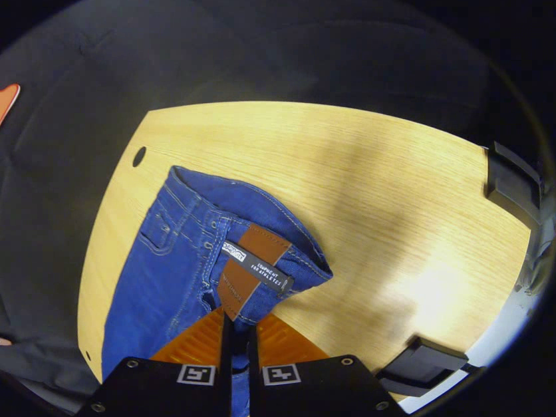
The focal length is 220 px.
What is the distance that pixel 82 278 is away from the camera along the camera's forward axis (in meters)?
0.429

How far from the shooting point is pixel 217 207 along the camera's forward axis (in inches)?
8.76

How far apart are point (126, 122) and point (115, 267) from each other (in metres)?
0.435

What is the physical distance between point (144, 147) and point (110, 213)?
0.204 m

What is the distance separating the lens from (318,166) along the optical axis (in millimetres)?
201

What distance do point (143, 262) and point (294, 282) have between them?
0.258m

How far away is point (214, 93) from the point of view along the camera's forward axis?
53.6 centimetres

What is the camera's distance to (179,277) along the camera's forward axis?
0.221m

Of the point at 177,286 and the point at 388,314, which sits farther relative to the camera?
the point at 177,286

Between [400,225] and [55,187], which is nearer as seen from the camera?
[400,225]

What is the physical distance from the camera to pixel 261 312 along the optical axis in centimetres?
11.7

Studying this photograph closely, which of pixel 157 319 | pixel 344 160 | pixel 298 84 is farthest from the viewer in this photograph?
pixel 298 84

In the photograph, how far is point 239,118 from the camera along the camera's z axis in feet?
0.908

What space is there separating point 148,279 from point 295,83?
710mm

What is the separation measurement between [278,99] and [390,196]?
613 millimetres

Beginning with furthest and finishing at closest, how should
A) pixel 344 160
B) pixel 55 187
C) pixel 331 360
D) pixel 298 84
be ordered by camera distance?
pixel 298 84
pixel 55 187
pixel 344 160
pixel 331 360

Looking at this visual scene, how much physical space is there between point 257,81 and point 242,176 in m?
0.504

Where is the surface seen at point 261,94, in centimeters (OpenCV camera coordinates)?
(-3.5, -41.5, 59.2)

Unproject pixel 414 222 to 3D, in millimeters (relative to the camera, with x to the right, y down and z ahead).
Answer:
(113, 11, 148)

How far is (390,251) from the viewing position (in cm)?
15.0

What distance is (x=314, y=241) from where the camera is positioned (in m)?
0.170

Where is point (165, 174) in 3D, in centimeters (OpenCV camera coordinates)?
(-18.4, -6.7, 31.6)

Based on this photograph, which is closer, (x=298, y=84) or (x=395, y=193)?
(x=395, y=193)
